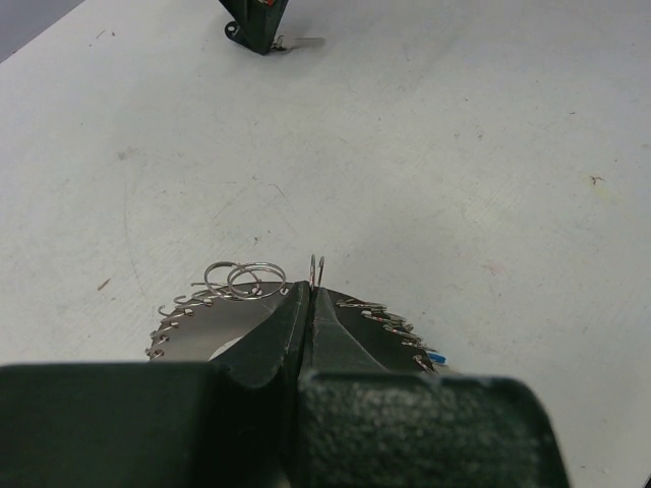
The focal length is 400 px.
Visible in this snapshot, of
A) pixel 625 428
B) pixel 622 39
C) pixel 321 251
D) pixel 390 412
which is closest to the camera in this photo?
pixel 390 412

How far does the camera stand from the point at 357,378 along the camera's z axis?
0.03m

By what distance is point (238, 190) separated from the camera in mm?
329

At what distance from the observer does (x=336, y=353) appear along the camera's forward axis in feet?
0.28

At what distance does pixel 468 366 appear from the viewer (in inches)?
9.56

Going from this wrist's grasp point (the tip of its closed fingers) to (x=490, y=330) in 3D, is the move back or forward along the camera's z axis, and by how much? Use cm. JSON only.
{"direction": "forward", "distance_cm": 10.0}

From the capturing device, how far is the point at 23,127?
0.41 metres

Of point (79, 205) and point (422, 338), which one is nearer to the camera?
point (422, 338)

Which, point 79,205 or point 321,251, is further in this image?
point 79,205

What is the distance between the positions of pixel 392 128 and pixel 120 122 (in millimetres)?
265

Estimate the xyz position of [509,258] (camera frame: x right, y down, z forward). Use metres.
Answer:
(0.124, 0.007, 0.267)

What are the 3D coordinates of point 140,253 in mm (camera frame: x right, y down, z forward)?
(-147, 4, 321)

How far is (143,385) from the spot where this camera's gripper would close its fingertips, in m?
0.12

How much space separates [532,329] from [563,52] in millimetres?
242

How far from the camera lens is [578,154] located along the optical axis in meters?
0.29

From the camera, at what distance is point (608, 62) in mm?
319

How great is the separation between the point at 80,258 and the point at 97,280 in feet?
0.10

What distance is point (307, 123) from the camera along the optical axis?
1.139 ft

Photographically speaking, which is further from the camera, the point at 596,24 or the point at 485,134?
the point at 596,24

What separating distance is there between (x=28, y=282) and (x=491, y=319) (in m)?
0.36

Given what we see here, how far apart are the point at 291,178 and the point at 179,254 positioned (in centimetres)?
10.7

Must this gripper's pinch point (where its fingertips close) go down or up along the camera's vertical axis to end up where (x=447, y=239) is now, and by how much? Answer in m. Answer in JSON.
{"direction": "up", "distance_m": 0.024}

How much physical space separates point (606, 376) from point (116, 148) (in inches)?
16.68

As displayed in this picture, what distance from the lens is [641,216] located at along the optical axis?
0.26m

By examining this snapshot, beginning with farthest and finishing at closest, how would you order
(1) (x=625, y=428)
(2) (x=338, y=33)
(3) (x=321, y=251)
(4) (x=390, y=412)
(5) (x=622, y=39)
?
(2) (x=338, y=33), (5) (x=622, y=39), (3) (x=321, y=251), (1) (x=625, y=428), (4) (x=390, y=412)

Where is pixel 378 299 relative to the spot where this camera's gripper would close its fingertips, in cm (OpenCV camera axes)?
(4.2, 1.7, 12.1)

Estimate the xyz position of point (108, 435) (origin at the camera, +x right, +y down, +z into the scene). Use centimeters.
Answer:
(-1.6, 1.4, 3.0)
